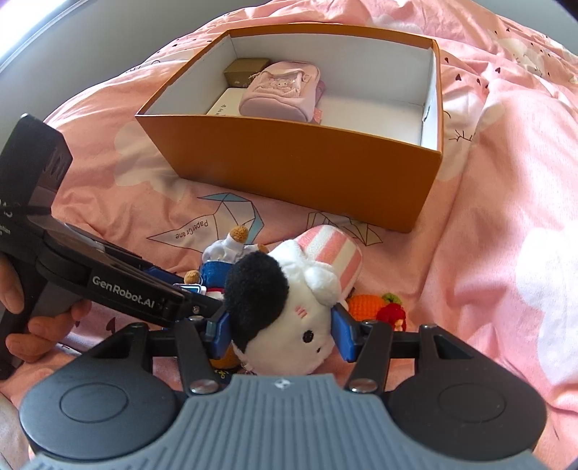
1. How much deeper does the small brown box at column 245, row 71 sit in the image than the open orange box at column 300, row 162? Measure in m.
0.118
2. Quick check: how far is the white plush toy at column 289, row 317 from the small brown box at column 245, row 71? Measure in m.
0.370
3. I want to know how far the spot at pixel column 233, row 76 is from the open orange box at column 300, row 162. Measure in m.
0.247
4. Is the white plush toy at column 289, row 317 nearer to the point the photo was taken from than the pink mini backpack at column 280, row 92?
Yes.
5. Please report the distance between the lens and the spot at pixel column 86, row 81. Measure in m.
0.883
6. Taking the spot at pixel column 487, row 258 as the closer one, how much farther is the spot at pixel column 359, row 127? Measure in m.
0.166
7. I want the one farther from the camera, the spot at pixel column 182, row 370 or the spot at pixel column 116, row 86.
spot at pixel column 116, row 86
